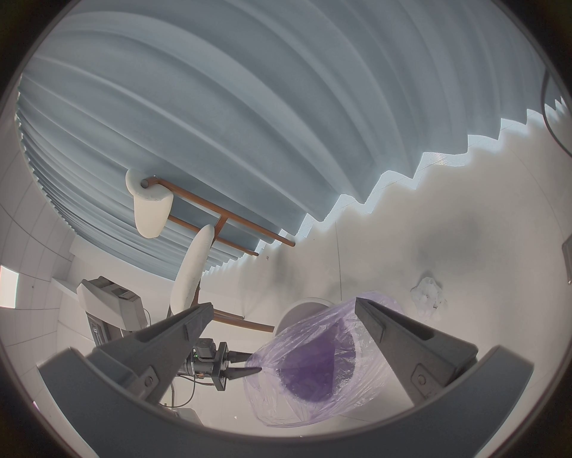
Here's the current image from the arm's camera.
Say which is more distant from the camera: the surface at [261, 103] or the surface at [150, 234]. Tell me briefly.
That would be the surface at [150, 234].
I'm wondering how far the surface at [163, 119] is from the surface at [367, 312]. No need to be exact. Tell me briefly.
My estimate is 71 cm.
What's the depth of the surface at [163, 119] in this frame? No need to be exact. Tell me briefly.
That's 38 cm.
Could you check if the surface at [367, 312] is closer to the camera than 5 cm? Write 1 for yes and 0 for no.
0
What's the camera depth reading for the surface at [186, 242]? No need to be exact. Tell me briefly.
102 cm from the camera.
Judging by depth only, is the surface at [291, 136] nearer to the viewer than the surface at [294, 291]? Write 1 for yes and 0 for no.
1
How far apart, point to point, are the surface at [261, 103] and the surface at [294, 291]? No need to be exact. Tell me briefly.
Straight line: 72 cm.
